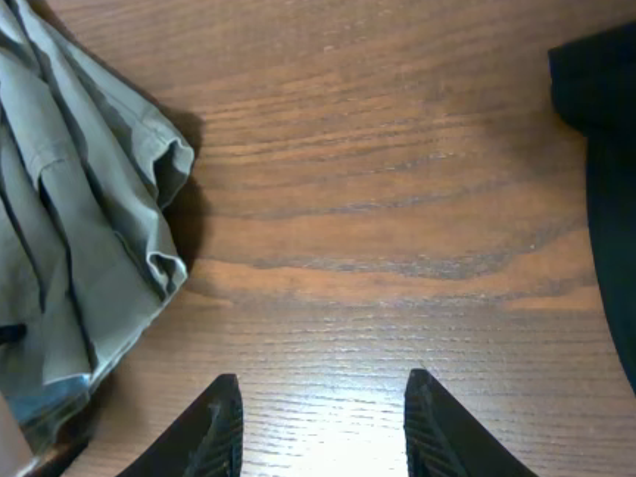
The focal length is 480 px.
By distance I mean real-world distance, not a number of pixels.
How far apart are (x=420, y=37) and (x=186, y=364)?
21.5cm

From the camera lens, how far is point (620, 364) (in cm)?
19.4

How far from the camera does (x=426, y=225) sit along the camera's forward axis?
22.6cm

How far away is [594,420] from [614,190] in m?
0.095

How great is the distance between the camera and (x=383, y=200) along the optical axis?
0.768 feet

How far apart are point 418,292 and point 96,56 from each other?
10.01 inches

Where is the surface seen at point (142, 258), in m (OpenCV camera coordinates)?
(-0.101, 0.011, 0.273)

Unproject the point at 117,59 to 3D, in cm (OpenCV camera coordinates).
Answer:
(-12.8, -11.4, 30.3)

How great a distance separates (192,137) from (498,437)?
0.223m

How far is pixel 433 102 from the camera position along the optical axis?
227 millimetres

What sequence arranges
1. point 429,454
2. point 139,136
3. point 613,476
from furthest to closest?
point 139,136, point 613,476, point 429,454

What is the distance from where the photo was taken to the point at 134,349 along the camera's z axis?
0.287 metres

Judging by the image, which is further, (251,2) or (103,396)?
(103,396)

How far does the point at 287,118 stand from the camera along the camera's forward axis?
0.256 m

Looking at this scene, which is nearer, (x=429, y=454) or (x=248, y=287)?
(x=429, y=454)

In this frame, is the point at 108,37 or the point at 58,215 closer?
the point at 58,215

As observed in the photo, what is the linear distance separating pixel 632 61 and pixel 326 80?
0.136 meters

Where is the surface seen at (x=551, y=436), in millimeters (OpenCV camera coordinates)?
(100, 84, 202)

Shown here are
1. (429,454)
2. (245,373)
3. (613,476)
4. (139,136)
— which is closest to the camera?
(429,454)

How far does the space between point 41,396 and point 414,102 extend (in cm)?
25.8

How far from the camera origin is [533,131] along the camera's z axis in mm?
210

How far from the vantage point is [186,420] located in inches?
2.94

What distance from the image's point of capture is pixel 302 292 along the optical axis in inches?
9.76
